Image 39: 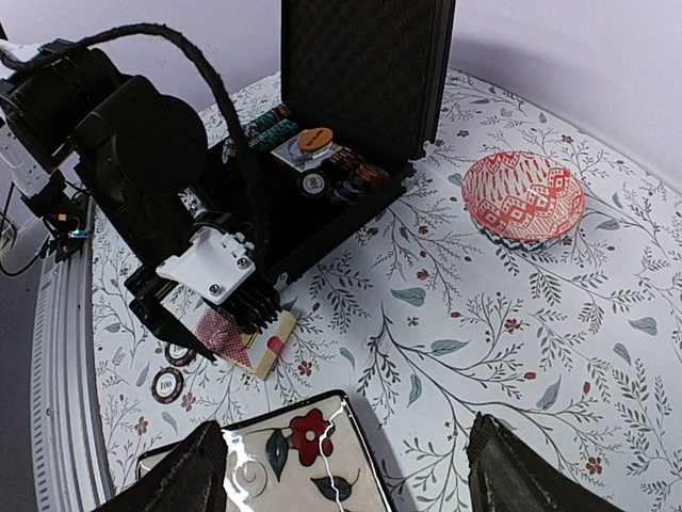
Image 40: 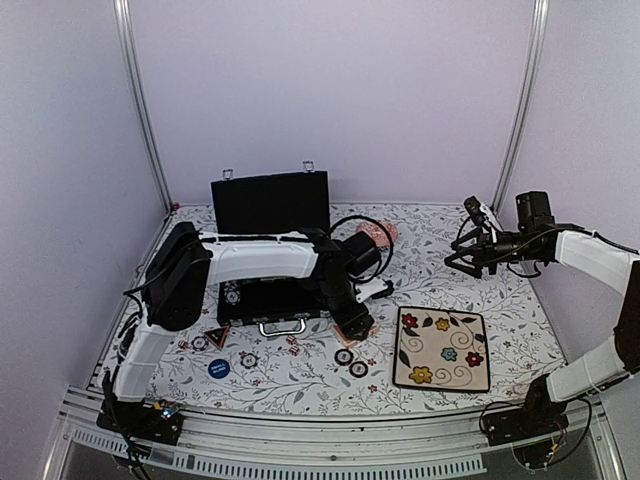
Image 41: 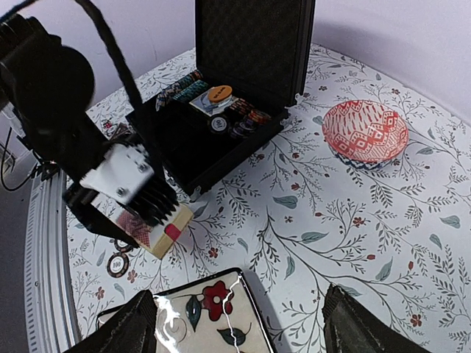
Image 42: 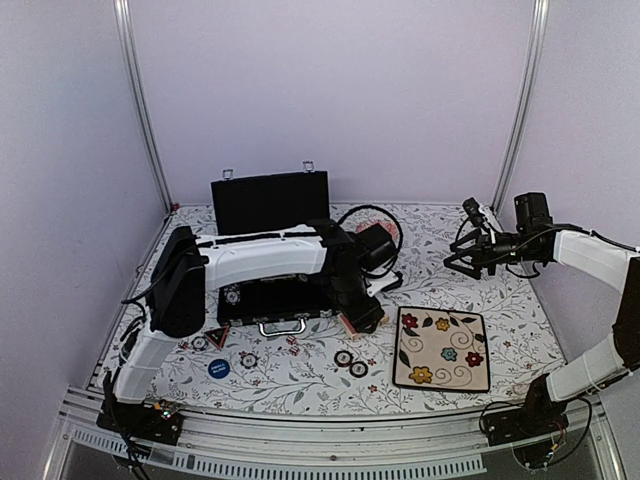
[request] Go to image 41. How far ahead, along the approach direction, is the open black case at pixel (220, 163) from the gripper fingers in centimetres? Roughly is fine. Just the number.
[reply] 26
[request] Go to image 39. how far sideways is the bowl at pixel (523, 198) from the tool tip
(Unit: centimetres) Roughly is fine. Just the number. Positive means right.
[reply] +19
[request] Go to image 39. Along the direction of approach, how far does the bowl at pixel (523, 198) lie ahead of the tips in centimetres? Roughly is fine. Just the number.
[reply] 27
